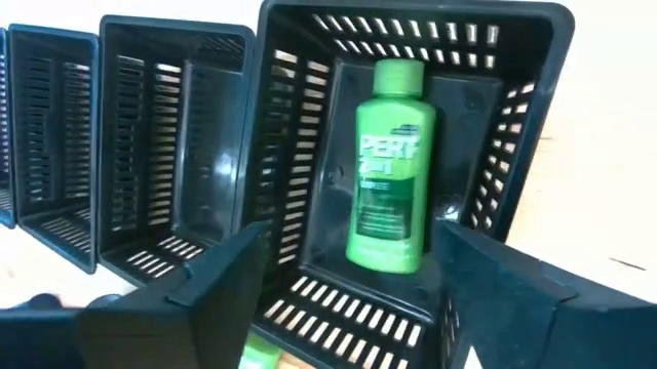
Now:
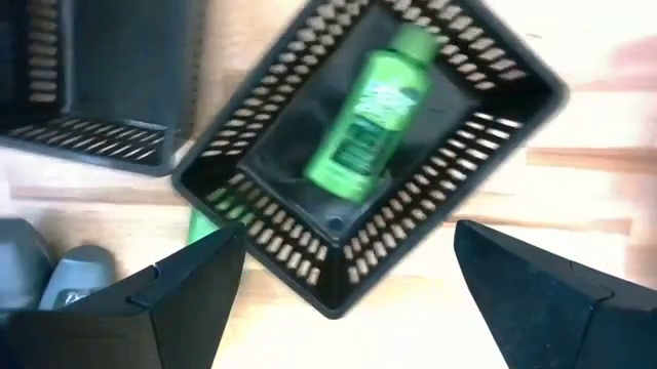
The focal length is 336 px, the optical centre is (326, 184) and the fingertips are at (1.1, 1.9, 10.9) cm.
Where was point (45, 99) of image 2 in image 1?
[161, 221]
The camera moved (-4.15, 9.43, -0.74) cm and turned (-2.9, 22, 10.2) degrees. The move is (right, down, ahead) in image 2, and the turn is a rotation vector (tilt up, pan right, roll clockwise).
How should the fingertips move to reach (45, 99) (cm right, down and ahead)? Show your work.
Same point in image 1: (161, 221)
Lens distortion: small
With the camera's turn undone = (161, 221) rotated by (2.9, -22, -10.2) degrees = (-33, 265)
Parallax in y = 265 - 99 = 166 px
Pixels from centre = 265 - 184 = 81 px
Depth = (focal length × move down - pixels from centre × move ahead) / parallax = (336 × 9.43 - 81 × (-0.74)) / 166 = (3168.48 - (-59.94)) / 166 = 3228.42 / 166 = 19.4 cm
Right of the camera ≈ -16.5 cm
Down from the camera ≈ -5.0 cm
Offset = (right, down, depth) - fingertips = (-16.5, -5.0, 19.4) - (1.1, 1.9, 10.9) = (-17.6, -6.9, 8.5) cm
Would the fingertips close on that exact spot? no
